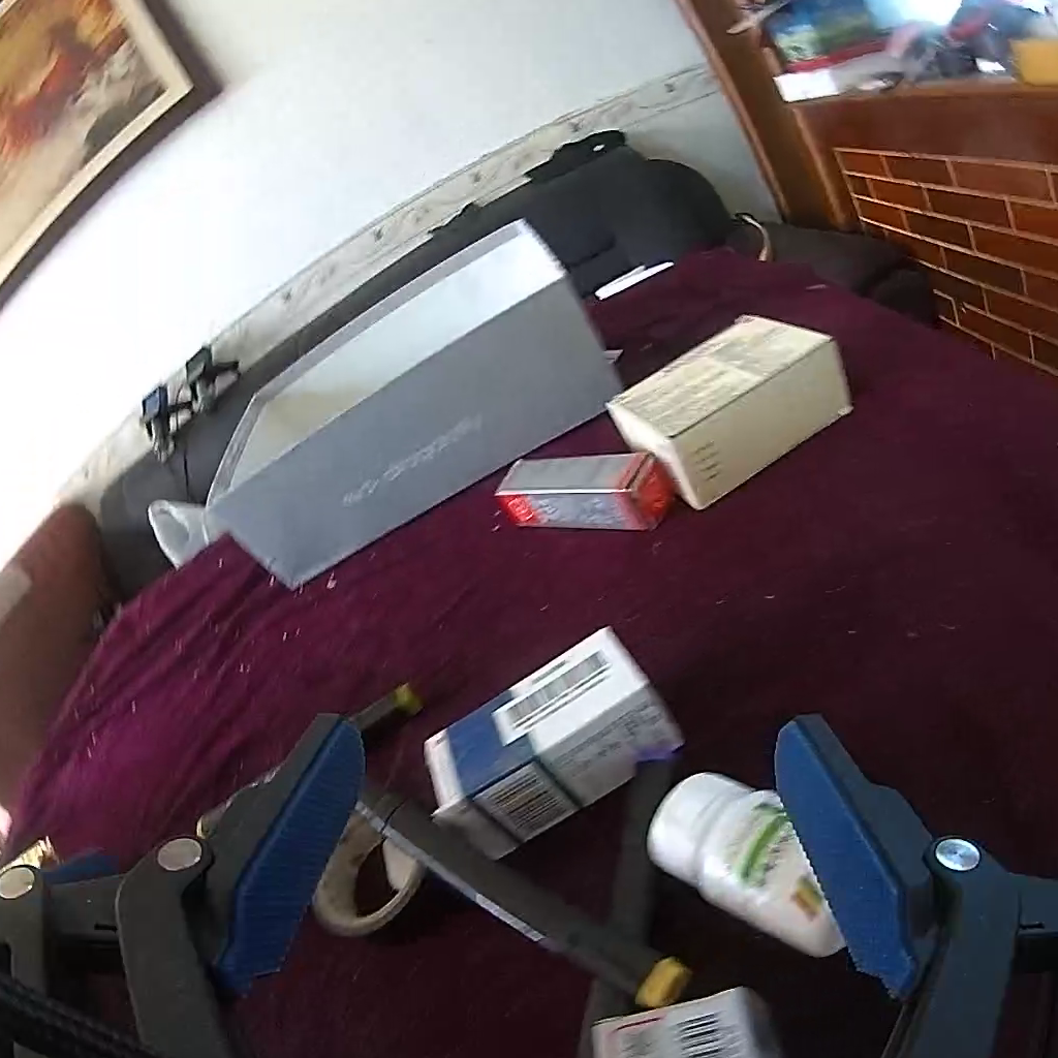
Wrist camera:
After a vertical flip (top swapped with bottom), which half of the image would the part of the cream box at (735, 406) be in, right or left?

right

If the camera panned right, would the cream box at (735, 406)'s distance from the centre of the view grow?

no

